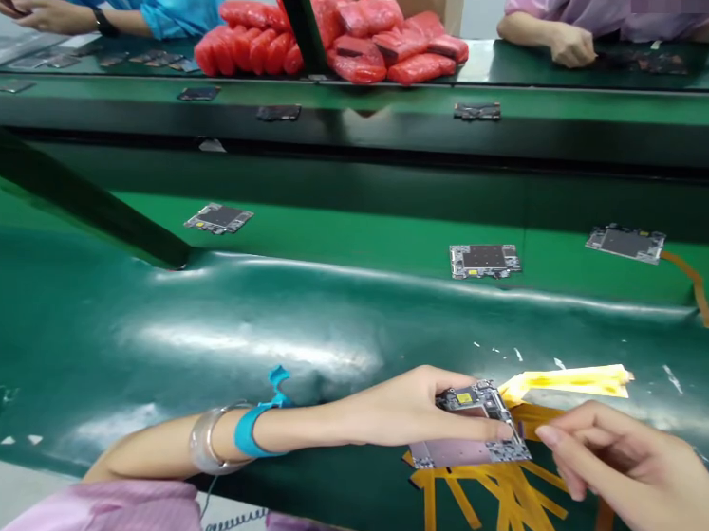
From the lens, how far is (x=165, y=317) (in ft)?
1.438

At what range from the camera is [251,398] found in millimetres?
352

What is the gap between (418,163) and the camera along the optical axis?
53.8 centimetres

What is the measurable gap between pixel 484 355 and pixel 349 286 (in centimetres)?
20.1

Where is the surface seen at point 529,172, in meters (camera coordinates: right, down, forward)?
(0.303, -0.212, 0.482)

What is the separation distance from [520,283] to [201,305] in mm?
427

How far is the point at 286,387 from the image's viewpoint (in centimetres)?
33.6

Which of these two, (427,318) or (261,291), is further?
(261,291)

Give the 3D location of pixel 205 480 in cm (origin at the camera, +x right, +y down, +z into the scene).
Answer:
(-14.4, 28.3, 30.1)

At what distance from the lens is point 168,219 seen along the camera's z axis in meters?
0.555

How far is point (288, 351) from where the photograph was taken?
0.367 m

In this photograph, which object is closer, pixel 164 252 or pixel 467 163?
pixel 164 252

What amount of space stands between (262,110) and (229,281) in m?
0.558

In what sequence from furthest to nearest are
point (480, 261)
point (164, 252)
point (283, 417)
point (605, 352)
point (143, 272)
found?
point (143, 272)
point (164, 252)
point (480, 261)
point (605, 352)
point (283, 417)

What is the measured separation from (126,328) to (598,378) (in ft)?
1.929

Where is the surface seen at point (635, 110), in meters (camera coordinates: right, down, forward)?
(0.581, -0.427, 0.555)

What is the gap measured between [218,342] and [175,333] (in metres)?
0.066

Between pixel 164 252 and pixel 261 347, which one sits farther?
pixel 164 252

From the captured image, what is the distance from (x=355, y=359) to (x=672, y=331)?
367 millimetres

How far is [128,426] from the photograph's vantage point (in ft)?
1.205

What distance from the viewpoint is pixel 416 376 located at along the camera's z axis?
0.223 m

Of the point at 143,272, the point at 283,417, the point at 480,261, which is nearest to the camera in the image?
the point at 283,417

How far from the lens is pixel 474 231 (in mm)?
425
